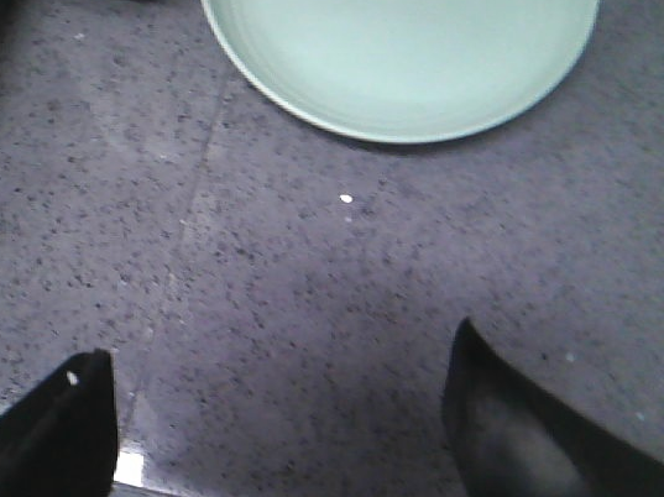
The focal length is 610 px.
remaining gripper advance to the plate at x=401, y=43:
23.1 cm
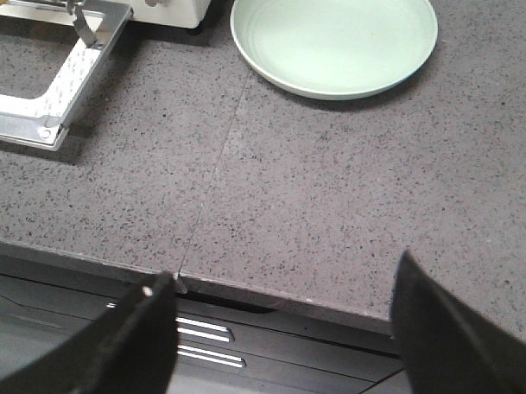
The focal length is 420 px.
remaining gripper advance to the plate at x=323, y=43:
35.3 cm
